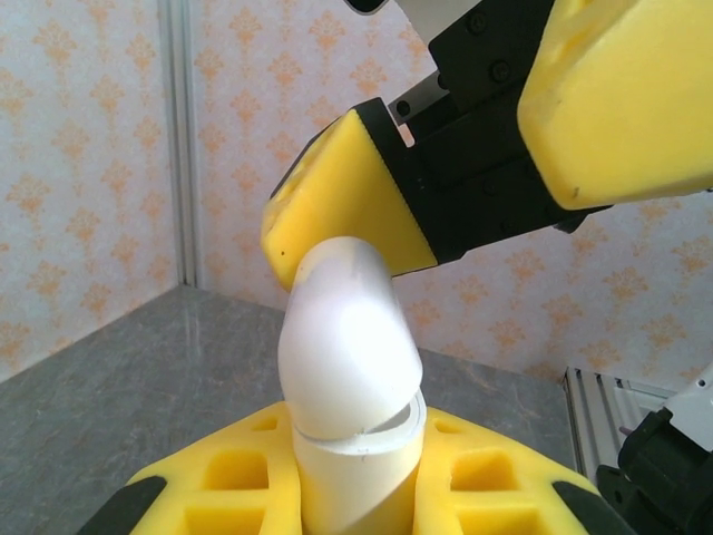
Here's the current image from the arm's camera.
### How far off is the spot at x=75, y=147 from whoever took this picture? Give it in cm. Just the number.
62.1

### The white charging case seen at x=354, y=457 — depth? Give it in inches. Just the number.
2.3

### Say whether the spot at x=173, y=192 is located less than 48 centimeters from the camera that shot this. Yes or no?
no

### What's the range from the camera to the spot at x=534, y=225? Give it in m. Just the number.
0.141

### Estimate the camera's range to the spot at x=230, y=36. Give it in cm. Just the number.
71.2

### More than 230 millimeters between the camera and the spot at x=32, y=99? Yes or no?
yes

